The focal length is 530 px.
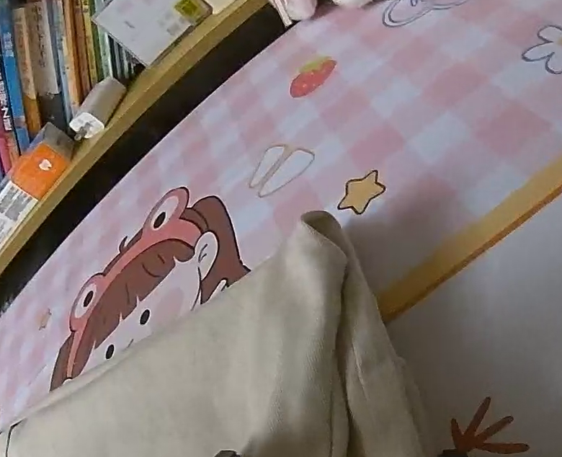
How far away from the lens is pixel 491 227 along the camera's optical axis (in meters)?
0.19

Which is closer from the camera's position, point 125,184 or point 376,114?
point 376,114

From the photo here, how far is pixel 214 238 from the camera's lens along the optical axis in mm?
311

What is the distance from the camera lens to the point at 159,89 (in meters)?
0.47

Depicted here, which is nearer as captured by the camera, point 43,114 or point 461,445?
point 461,445

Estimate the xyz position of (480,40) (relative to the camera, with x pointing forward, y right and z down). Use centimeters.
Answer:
(26.0, 10.2, -10.4)

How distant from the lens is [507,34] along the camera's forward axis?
0.820ft

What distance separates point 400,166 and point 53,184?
1.290 ft

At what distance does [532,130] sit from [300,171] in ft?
0.42

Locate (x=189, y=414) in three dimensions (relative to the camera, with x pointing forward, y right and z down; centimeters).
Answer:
(17.1, -3.2, 6.1)

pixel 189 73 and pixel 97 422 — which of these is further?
pixel 189 73

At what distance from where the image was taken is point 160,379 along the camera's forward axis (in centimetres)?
18.5

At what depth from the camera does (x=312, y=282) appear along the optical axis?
161 millimetres

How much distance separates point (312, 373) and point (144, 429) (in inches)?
2.93

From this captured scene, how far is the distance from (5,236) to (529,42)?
0.52 m

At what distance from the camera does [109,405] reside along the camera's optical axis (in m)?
0.19

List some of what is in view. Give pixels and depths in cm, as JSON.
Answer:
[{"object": "bookshelf", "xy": [14, 92], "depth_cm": 49.6}]

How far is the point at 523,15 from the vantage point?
0.25 m
